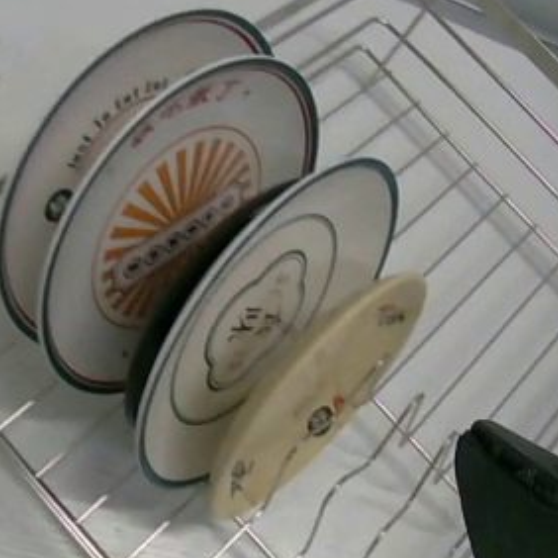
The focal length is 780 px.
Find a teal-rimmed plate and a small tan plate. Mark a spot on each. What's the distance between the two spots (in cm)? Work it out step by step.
Teal-rimmed plate: pixel (268, 321), depth ≈ 36.5 cm
Small tan plate: pixel (317, 392), depth ≈ 36.8 cm
Gap in the image plane ≈ 4.1 cm
Depth gap = 36.8 - 36.5 = 0.3 cm
Straight-line distance = sqrt(gap in the image plane^2 + depth gap^2) = sqrt(4.1^2 + 0.3^2) = 4.1 cm
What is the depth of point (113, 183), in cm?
30.9
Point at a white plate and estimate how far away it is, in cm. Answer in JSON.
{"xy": [50, 133], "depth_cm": 29.2}
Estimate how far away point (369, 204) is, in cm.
36.2
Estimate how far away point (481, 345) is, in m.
0.50
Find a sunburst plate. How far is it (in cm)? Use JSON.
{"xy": [181, 214], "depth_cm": 36.1}
